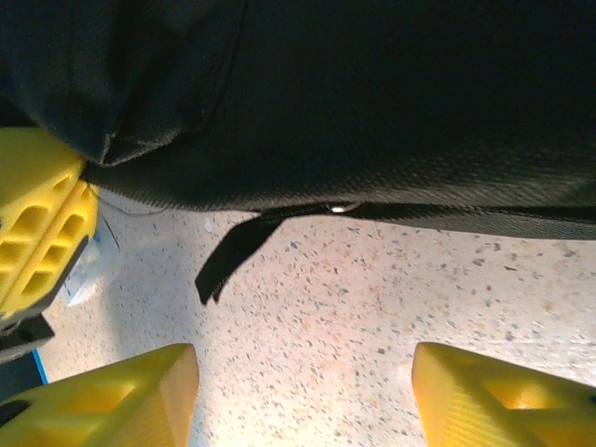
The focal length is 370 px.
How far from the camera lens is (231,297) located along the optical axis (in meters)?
0.252

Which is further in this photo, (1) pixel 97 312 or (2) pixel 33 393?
(1) pixel 97 312

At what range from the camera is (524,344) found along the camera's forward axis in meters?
0.150

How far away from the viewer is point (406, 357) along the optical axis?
0.183 meters

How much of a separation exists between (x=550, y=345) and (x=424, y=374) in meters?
0.093

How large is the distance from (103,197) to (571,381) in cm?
35.0

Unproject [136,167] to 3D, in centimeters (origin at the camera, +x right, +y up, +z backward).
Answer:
(-4.9, 1.8, -10.8)

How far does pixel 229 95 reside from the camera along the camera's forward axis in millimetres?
96

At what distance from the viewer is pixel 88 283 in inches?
14.93

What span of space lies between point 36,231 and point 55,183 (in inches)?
0.68

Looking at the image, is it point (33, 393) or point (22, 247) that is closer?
point (33, 393)

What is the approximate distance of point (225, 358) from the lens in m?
0.271

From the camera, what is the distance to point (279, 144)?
0.298ft

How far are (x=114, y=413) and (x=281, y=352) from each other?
182 millimetres

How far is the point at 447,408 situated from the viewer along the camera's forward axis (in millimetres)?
73

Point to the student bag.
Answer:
(372, 103)

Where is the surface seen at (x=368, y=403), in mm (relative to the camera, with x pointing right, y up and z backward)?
(39, -99, -203)

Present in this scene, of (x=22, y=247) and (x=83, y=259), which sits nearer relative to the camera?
(x=22, y=247)
